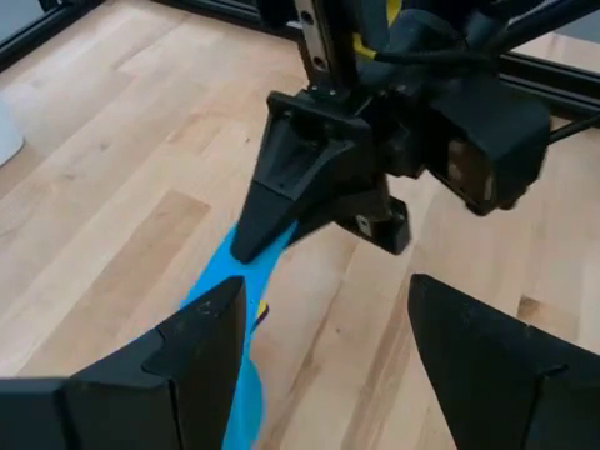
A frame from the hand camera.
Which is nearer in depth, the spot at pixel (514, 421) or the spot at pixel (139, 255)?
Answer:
the spot at pixel (514, 421)
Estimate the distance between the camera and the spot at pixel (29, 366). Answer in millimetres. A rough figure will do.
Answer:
294 mm
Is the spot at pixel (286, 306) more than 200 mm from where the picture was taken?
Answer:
yes
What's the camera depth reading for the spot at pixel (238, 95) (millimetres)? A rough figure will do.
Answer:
477 mm
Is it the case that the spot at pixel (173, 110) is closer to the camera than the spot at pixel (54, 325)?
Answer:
no
